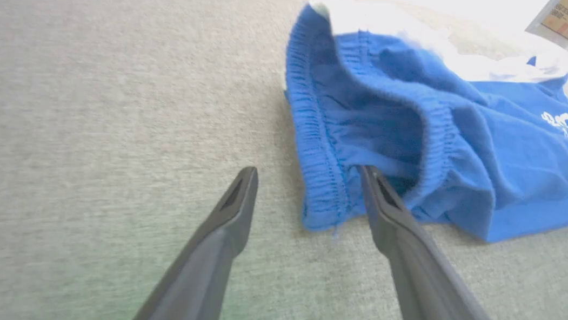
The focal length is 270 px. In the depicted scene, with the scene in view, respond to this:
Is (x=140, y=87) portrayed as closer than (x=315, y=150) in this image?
No

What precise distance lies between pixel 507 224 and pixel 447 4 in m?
1.291

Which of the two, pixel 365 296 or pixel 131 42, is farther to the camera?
pixel 131 42

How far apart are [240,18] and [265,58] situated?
57 mm

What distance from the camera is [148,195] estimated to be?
4.66 inches

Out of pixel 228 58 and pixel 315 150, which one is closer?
pixel 315 150

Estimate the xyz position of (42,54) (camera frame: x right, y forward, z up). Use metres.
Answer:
(-0.137, 0.150, 0.060)

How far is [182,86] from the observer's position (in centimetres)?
15.7

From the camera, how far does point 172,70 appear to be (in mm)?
163

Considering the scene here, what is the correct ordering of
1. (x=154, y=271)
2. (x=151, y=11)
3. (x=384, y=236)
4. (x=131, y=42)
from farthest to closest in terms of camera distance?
(x=151, y=11) → (x=131, y=42) → (x=154, y=271) → (x=384, y=236)

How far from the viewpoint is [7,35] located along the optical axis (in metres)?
0.154

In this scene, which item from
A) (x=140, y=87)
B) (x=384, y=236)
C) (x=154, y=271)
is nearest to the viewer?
(x=384, y=236)

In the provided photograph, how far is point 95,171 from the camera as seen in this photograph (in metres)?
0.119

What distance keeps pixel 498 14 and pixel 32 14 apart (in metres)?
1.638

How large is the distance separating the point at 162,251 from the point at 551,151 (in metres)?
0.217

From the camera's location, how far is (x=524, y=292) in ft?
0.446

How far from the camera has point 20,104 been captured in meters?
0.130

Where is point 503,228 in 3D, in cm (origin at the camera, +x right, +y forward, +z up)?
(12.9, 14.5, -4.0)

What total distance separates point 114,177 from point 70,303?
50 millimetres

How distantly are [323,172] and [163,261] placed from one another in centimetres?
7.6

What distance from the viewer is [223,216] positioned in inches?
3.26

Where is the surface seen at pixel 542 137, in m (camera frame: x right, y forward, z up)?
(0.156, 0.146, 0.013)

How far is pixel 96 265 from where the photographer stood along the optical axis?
0.332 feet
